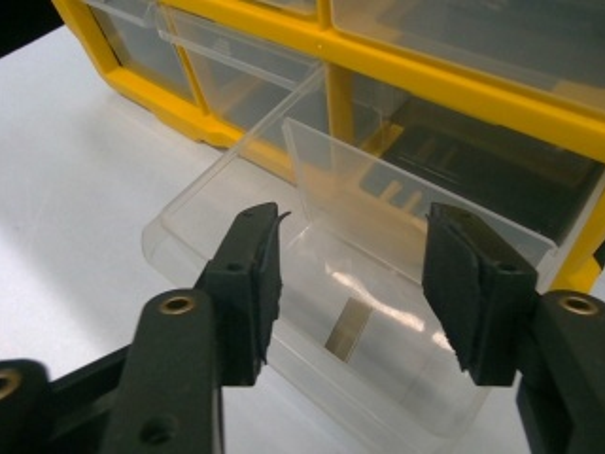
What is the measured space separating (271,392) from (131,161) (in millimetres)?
209

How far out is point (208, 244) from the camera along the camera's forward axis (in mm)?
165

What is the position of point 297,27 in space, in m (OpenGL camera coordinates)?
(-0.002, 0.086, -0.176)

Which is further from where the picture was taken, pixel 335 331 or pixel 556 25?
pixel 335 331

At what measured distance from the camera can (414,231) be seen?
0.170 meters

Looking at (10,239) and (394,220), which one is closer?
(394,220)

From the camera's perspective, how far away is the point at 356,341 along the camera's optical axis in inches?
8.39

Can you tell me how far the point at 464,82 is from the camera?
0.142 metres

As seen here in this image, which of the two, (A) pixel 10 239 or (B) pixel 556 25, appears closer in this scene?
(B) pixel 556 25

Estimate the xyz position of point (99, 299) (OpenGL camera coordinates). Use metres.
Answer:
(-0.121, -0.043, -0.249)

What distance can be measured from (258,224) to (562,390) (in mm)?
65

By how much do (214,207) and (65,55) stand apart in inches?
14.74

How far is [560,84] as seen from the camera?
0.123 metres

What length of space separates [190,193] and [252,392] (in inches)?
4.33

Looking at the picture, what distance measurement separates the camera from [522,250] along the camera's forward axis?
12.0 centimetres

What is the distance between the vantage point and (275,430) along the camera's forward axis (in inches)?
7.64

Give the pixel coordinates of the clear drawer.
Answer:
(356, 331)

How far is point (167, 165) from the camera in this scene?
0.312 metres
